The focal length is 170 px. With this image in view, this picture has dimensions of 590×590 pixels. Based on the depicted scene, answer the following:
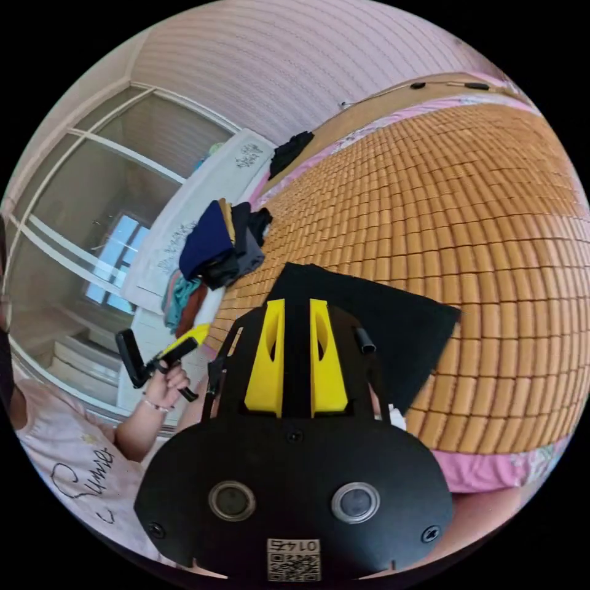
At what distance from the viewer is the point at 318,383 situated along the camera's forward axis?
65 mm

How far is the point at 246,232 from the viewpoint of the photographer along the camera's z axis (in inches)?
23.52

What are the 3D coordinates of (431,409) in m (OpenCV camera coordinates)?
(0.145, 0.117, 0.129)

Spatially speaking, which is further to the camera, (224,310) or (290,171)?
(290,171)

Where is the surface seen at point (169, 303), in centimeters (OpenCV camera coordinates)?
(-60.0, 1.2, 69.3)

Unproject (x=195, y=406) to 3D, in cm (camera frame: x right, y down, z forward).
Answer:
(-28.2, 29.5, 38.3)

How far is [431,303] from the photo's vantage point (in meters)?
0.17

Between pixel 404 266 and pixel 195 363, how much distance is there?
1.37m

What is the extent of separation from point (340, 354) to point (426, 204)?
1.048ft

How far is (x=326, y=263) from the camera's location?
34.3 centimetres

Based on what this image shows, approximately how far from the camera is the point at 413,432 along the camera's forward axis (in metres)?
0.13

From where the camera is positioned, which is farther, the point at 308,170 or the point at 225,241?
the point at 308,170

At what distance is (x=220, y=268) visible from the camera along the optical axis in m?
0.59

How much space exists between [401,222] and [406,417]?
29.4 cm

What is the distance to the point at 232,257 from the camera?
0.59 m

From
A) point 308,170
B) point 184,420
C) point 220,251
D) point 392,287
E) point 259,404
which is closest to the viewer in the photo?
point 259,404

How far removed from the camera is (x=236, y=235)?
0.60 metres

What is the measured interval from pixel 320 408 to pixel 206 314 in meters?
0.75

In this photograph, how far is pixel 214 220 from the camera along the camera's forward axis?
58.8 centimetres

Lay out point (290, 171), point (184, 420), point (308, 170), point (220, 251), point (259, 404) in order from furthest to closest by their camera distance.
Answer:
point (290, 171), point (308, 170), point (220, 251), point (184, 420), point (259, 404)

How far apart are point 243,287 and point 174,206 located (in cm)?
98.3

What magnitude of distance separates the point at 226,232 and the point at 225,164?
44.85 inches

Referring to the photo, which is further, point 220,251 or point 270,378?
point 220,251
